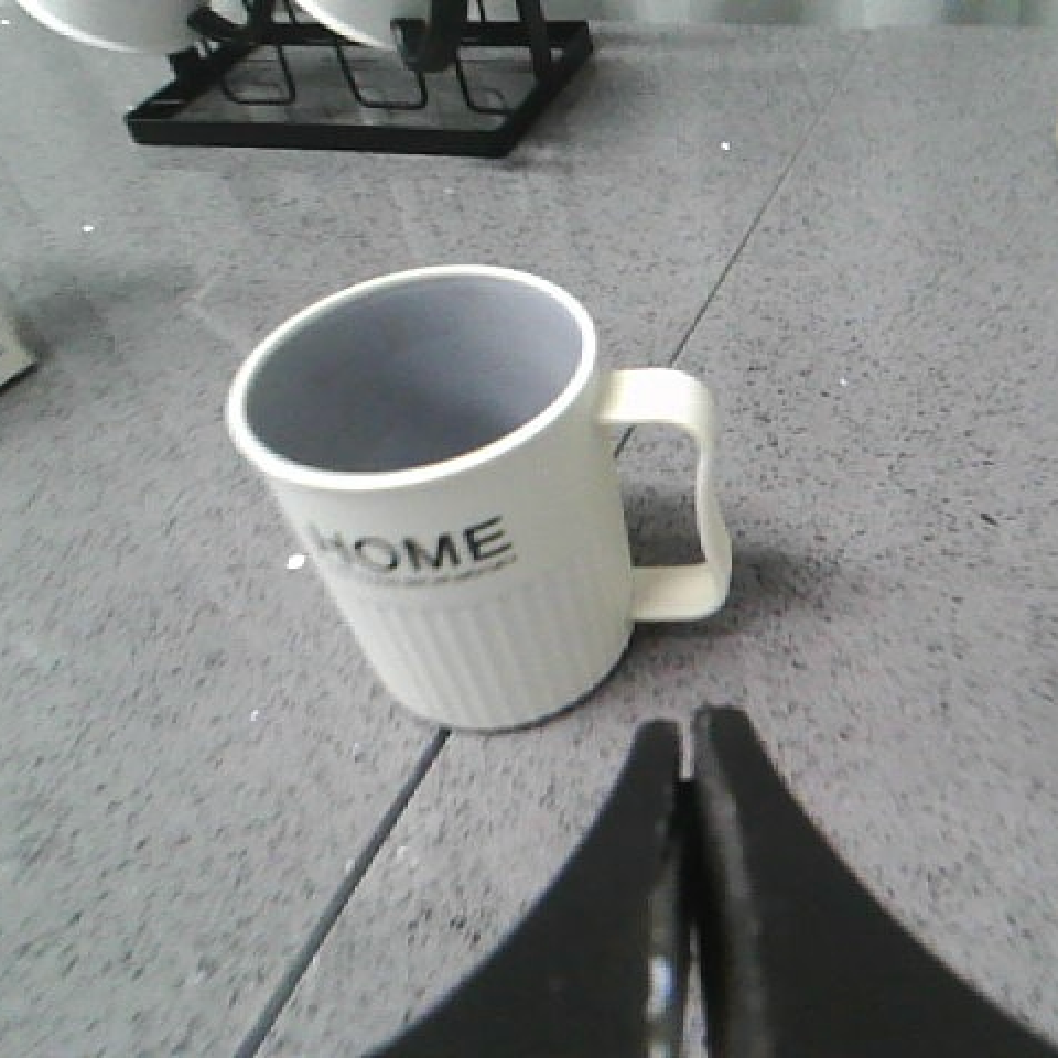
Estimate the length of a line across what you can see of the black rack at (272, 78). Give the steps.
Actual size ≈ 22.2 cm
Edge pixels: (175, 78), (569, 78)
Apparent size = 569 − 175 = 394 px
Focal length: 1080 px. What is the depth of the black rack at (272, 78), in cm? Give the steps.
Depth = focal length × actual size ÷ apparent size = 1080 × 22.2 ÷ 394 = 60.9 cm
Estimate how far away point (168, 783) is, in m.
0.285
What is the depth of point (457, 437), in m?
0.292
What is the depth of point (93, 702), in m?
0.308
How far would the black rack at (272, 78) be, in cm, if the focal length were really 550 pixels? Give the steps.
Depth = focal length × actual size ÷ apparent size = 550 × 22.2 ÷ 394 = 31.0 cm
